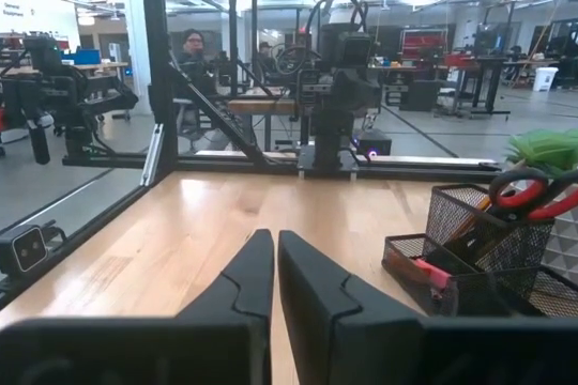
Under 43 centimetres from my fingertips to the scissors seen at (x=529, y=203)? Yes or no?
Yes

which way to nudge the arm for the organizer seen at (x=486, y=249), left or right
For the organizer seen at (x=486, y=249), it's right.

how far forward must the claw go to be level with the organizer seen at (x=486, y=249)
21.1 centimetres ahead.

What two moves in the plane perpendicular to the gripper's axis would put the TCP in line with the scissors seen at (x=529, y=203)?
It's 23.3 centimetres right and 5.7 centimetres down.

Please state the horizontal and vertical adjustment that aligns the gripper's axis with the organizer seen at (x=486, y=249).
Go 23.4 centimetres right and 12.2 centimetres down.

